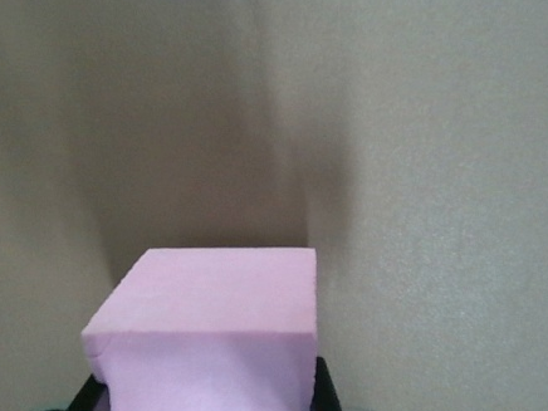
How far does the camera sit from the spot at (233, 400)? ~0.124 metres
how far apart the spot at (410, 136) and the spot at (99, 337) ~0.117 metres
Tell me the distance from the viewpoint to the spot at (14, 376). ~0.208 metres
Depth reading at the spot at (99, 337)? ~0.121 metres
